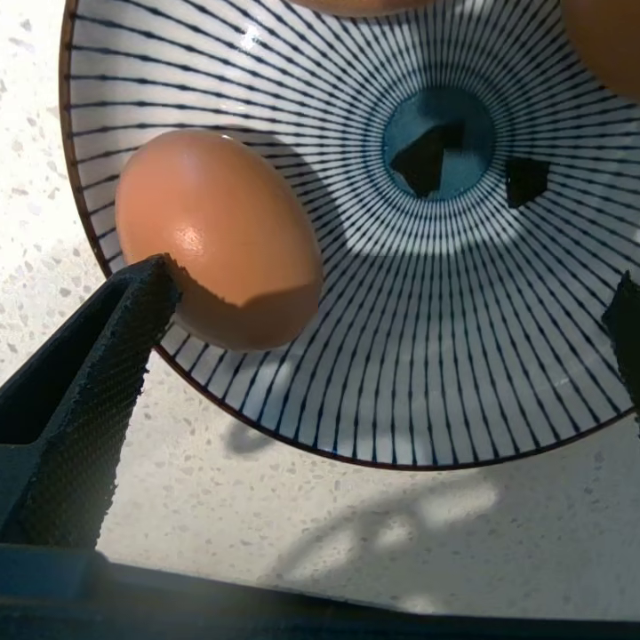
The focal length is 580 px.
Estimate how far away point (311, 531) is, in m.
0.227
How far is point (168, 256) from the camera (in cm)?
12.7
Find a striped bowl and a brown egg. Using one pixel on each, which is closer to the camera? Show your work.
Striped bowl: at (449, 367), depth ~ 18.1 cm
Brown egg: at (208, 207), depth ~ 12.5 cm
Compare the depths: 12.5 < 18.1
Answer: brown egg
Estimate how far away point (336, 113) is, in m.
0.154
